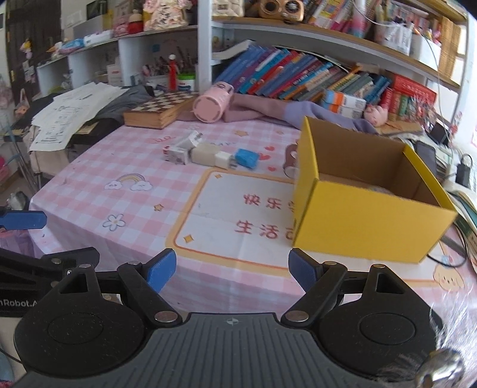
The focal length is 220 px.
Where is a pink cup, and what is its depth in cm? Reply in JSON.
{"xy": [213, 104], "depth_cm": 57.8}
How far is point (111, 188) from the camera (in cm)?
38.5
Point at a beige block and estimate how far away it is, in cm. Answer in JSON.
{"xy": [204, 154], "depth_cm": 43.9}
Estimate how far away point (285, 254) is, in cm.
29.1
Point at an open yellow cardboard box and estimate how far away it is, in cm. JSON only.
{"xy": [367, 224], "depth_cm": 23.9}
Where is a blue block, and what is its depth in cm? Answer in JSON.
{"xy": [246, 158], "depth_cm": 44.3}
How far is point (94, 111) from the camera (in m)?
0.612
